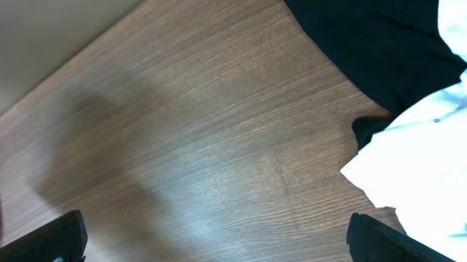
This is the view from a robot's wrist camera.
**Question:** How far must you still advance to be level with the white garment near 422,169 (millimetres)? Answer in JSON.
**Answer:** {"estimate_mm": 132}

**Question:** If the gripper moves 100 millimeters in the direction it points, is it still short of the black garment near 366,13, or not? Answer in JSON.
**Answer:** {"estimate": true}

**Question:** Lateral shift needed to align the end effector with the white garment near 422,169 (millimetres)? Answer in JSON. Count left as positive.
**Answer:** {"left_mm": -177}

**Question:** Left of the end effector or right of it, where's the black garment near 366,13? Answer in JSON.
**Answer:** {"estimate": "right"}

